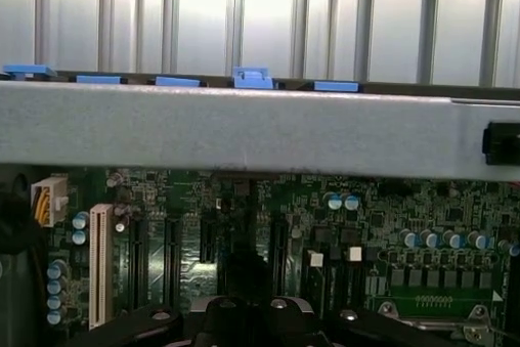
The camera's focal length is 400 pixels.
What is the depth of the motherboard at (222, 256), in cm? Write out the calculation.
Actual size ~ 27.2 cm
Opposite edges: (49, 249), (508, 270)
Apparent size = sqrt((508 - 49)**2 + (270 - 249)**2) = 459 px
Distance from the camera = focal length * actual size / apparent size = 400 * 27.2 / 459 = 23.7 cm
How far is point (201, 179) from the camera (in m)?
0.234
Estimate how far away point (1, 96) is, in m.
0.080
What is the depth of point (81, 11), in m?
0.244
